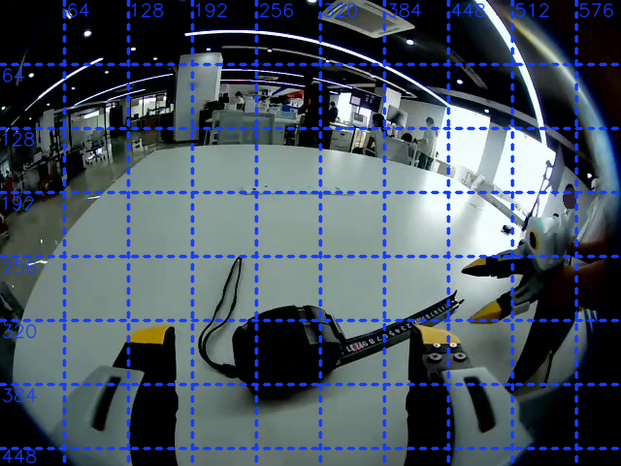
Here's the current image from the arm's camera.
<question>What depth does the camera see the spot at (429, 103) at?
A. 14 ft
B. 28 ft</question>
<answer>A.</answer>
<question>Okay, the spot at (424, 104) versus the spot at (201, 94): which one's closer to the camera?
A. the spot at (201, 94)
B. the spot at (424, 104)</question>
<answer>A.</answer>
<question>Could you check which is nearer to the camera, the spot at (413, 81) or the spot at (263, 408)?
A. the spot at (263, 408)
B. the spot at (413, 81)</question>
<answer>A.</answer>
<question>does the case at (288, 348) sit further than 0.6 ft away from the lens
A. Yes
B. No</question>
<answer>B.</answer>
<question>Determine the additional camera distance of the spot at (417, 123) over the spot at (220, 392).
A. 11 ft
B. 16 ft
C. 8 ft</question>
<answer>B.</answer>
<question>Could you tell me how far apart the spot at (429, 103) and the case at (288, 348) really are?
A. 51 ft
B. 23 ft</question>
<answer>B.</answer>
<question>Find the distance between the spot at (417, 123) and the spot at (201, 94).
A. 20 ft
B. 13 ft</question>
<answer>A.</answer>
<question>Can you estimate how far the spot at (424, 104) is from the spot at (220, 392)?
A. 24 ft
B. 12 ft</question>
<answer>A.</answer>
